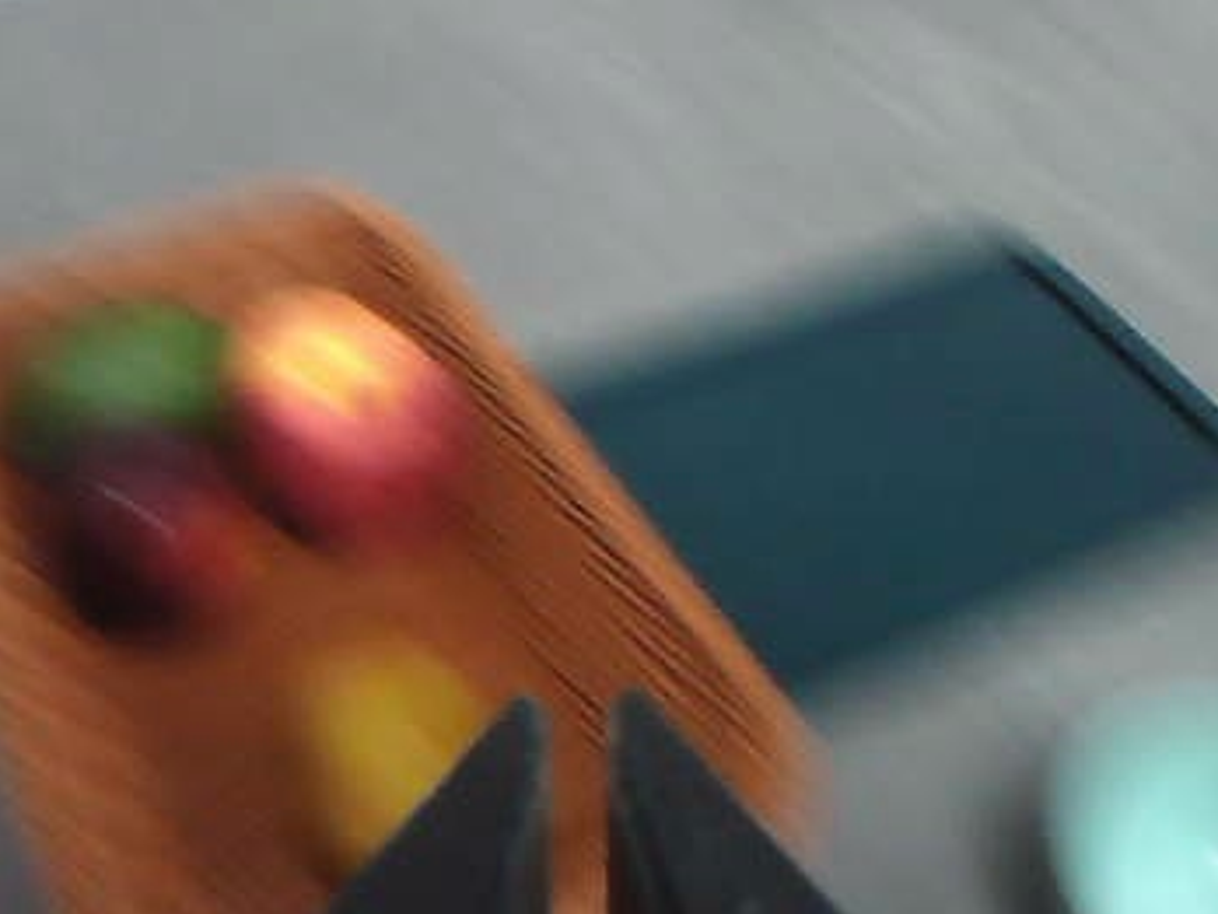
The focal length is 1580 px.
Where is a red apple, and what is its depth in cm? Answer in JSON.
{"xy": [348, 411], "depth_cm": 50.7}
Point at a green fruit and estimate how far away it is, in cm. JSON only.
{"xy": [127, 362], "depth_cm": 52.8}
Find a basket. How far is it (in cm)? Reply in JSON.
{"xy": [145, 754], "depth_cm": 48.2}
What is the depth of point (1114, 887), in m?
0.450
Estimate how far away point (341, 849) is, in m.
0.437
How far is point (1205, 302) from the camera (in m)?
0.697
